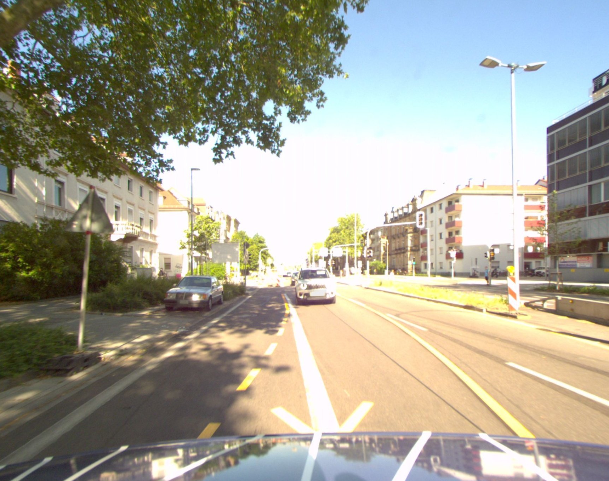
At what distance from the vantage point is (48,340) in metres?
5.71

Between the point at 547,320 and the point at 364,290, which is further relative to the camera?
the point at 364,290

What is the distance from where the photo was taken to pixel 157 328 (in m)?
9.56

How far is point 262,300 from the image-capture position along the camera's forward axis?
18381mm

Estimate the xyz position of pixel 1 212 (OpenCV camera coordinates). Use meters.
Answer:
(-16.02, -1.35, 18.14)

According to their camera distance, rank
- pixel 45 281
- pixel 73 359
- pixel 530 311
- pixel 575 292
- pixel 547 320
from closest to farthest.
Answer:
1. pixel 73 359
2. pixel 547 320
3. pixel 530 311
4. pixel 45 281
5. pixel 575 292

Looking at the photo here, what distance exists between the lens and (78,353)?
20.2 ft

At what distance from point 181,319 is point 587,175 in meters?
37.8

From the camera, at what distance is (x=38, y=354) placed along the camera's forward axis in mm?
5082

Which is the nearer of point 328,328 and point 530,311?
point 328,328

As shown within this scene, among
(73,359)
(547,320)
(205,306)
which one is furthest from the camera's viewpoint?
(205,306)

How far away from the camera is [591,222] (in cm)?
2933

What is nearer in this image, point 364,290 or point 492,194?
point 364,290

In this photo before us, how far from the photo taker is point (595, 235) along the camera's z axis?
28.9 metres

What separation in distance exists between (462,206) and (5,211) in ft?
185

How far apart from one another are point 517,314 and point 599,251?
2880 centimetres

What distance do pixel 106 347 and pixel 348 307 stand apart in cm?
905

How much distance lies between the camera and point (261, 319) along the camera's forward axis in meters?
11.2

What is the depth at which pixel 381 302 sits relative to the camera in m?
15.3

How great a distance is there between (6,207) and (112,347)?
16.7 meters

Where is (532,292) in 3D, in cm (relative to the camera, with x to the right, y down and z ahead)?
(1645, 373, 2214)

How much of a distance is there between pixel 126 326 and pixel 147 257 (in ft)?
95.6

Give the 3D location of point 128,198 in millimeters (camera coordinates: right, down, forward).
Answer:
(-16743, -3846, 32238)
